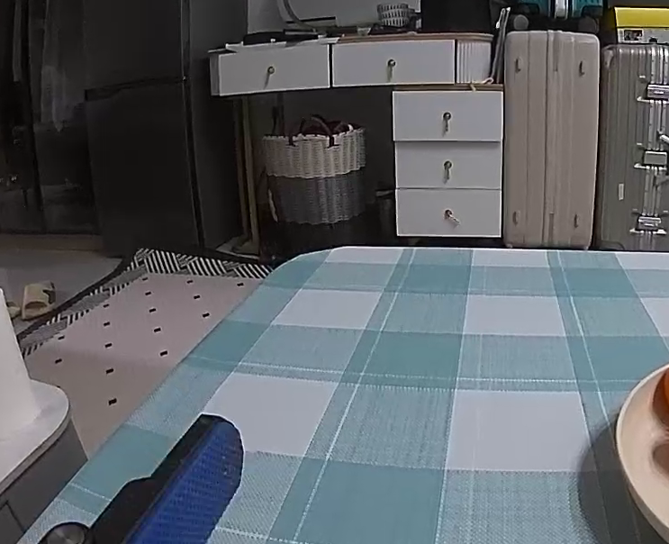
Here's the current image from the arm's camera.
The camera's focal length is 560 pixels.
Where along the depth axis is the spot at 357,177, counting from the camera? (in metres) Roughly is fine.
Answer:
2.08 metres
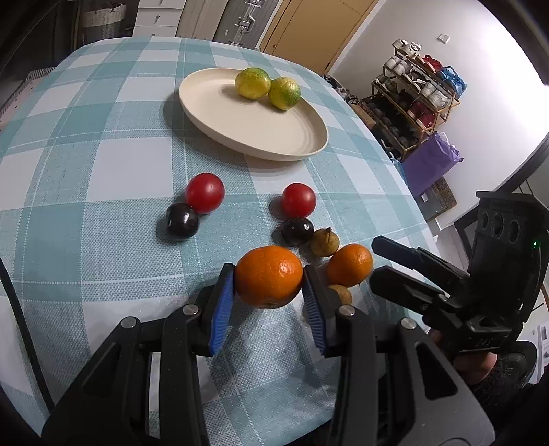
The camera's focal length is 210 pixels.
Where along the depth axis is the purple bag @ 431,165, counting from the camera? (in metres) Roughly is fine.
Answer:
1.26 metres
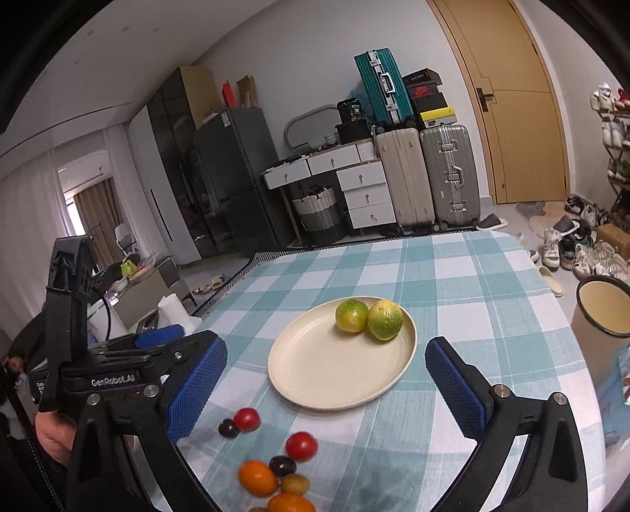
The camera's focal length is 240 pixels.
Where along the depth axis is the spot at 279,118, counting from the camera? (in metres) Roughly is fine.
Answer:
2.08 metres
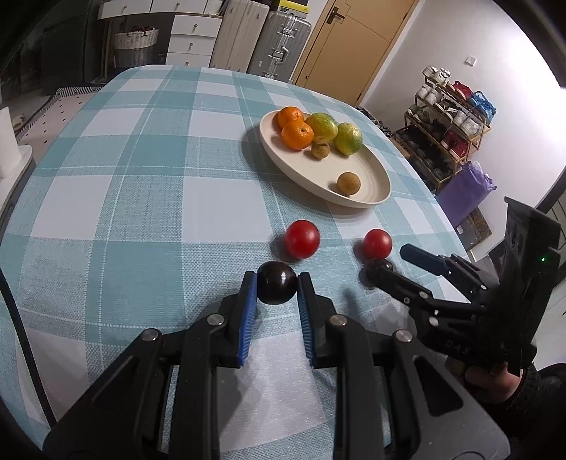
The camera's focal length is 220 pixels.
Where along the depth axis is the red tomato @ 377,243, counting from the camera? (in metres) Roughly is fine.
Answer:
0.22 metres
